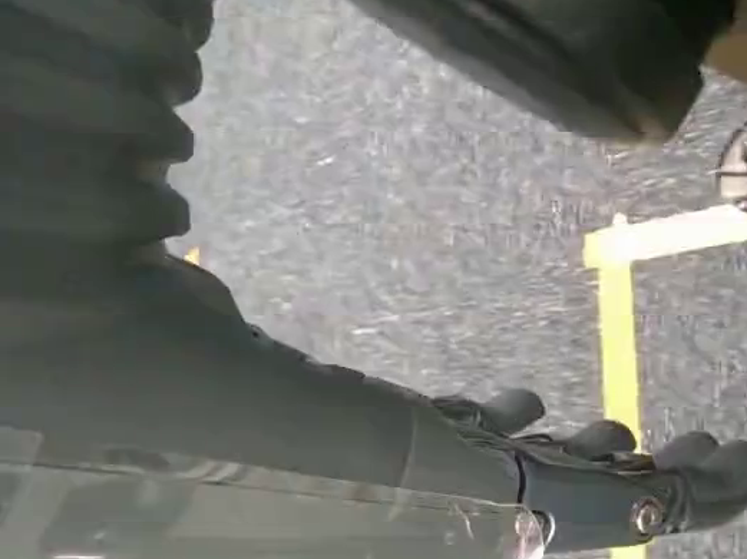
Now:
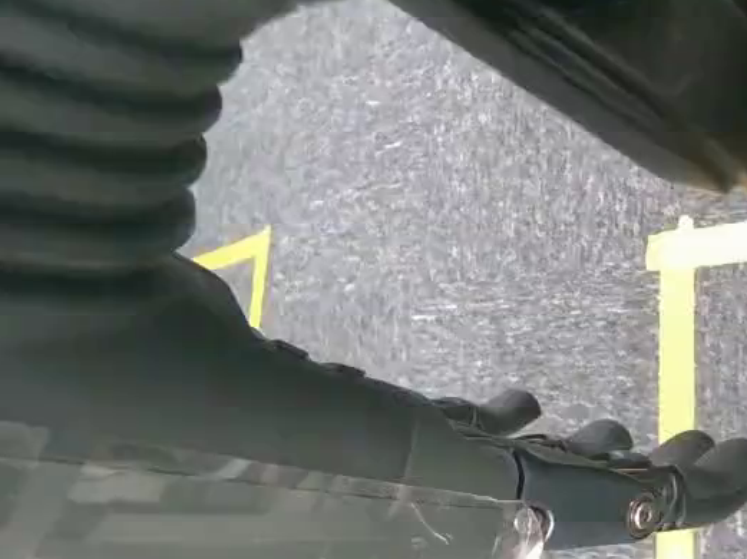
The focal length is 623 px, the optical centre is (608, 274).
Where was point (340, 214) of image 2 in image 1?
[273, 234]
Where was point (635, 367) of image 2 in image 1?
[579, 362]
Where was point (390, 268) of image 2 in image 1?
[328, 285]
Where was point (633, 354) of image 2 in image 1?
[576, 350]
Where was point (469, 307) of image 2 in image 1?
[411, 317]
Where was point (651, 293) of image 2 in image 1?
[591, 289]
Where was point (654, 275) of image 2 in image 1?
[593, 272]
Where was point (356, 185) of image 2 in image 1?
[288, 204]
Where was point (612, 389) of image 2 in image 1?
[558, 385]
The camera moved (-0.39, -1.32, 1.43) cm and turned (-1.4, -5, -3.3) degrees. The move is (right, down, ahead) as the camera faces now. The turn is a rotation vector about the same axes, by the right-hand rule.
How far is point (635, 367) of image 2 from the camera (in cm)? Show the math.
Same point in image 1: (579, 362)
Lens distortion: small
Corrected for the turn = (579, 362) rotated by (1.4, 5, 3.3) degrees = (629, 346)
Shift in y = 346 - 367 = -21 px
Pixels from centre = 346 - 274 = 72 px
Depth = (focal length * move down - pixels from centre * move ahead) / shift = (623 * (-1.32) - 72 * 1.43) / (-21) = (-822.36 - 102.96) / (-21) = -925.32 / (-21) = 44.1 cm
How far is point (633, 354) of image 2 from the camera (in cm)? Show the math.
Same point in image 1: (576, 350)
Lens distortion: small
Corrected for the turn = (576, 350) rotated by (1.4, 5, 3.3) degrees = (627, 334)
Shift in y = 334 - 354 = -20 px
Pixels from centre = 334 - 274 = 60 px
Depth = (focal length * move down - pixels from centre * move ahead) / shift = (623 * (-1.32) - 60 * 1.43) / (-20) = (-822.36 - 85.8) / (-20) = -908.16 / (-20) = 45.4 cm
